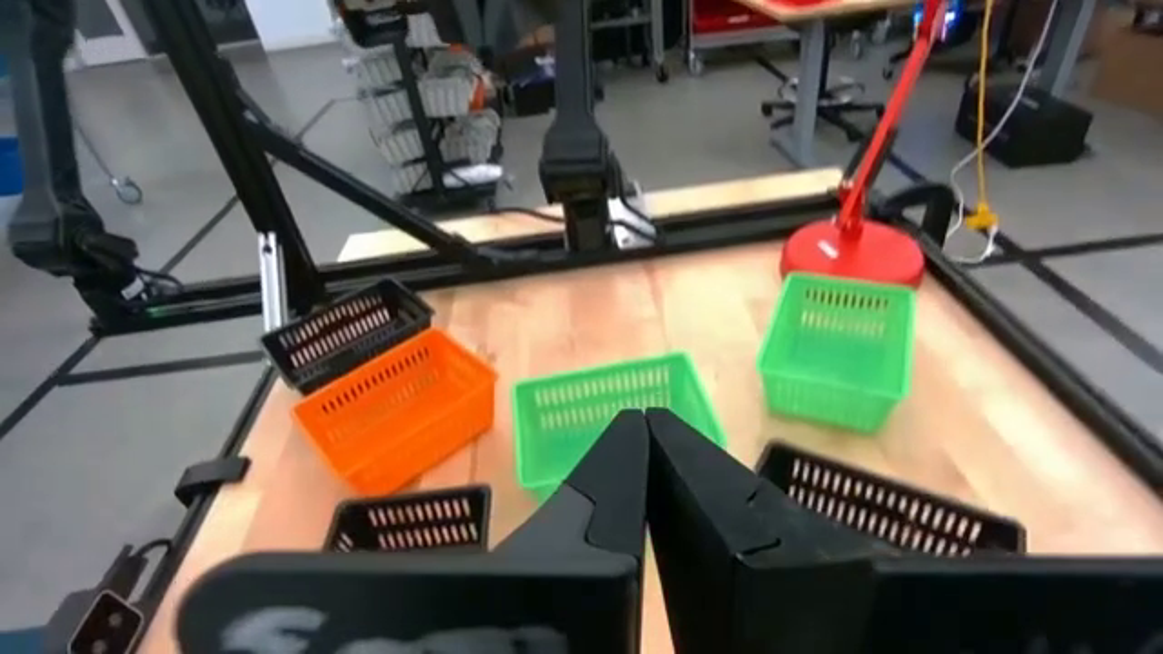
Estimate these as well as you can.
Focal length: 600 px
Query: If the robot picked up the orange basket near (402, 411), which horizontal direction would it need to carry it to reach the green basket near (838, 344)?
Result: right
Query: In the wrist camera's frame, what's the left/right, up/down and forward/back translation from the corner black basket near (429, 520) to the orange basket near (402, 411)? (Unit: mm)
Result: left by 60, up by 59, forward by 137
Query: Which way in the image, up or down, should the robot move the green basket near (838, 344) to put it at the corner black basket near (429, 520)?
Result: down
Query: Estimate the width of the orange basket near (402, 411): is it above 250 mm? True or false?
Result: False.
